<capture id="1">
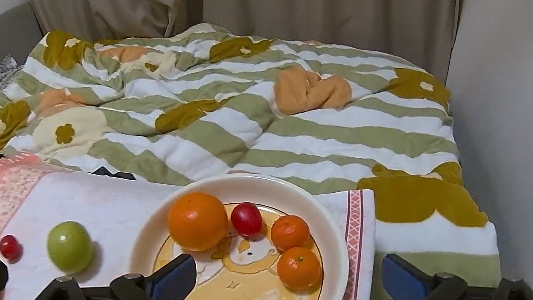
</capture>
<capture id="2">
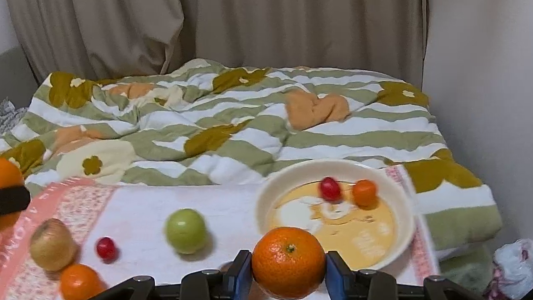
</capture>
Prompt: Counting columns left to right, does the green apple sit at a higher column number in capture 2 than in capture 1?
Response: Yes.

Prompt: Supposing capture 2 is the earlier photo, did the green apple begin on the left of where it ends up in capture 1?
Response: No.

